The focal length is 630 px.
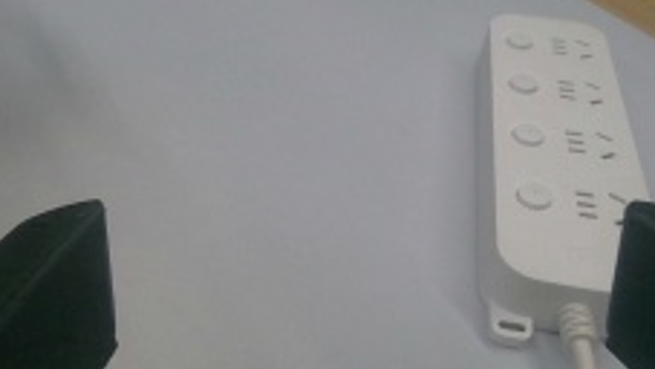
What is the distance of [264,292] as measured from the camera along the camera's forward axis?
26.5 cm

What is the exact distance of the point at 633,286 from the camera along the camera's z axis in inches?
3.65

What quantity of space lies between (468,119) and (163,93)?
17.6 cm

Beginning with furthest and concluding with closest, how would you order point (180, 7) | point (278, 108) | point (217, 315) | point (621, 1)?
1. point (621, 1)
2. point (180, 7)
3. point (278, 108)
4. point (217, 315)

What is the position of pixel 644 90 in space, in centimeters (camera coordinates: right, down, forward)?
(19.2, -5.7, 39.2)

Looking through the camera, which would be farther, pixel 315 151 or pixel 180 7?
pixel 180 7

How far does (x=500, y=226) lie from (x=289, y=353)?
10.0cm

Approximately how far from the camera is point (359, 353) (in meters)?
0.248

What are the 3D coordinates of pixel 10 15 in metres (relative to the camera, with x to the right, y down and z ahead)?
(-0.212, -0.112, 0.406)

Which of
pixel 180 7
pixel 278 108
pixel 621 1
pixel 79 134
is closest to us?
pixel 79 134

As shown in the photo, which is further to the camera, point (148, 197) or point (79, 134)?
point (79, 134)

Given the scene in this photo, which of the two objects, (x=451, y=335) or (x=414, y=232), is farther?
(x=414, y=232)

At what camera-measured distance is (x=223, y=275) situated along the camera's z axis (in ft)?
0.886

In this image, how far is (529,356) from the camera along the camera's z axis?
25.4 centimetres

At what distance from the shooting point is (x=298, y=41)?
408 millimetres

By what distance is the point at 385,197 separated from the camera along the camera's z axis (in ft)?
1.023

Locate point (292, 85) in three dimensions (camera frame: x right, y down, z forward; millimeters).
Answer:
(-21, -59, 373)

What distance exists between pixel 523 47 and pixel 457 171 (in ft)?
0.283

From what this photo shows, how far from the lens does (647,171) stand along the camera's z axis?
34.0 cm

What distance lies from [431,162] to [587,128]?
76 millimetres

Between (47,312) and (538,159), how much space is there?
0.255 meters

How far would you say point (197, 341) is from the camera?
0.246 meters

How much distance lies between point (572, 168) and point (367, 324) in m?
0.117
